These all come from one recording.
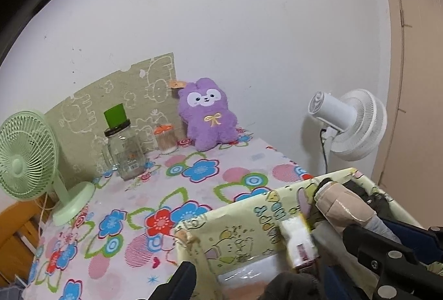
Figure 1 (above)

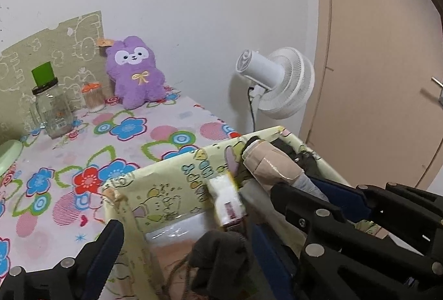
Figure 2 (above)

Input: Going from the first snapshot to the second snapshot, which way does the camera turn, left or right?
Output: right
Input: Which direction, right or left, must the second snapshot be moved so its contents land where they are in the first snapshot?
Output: right
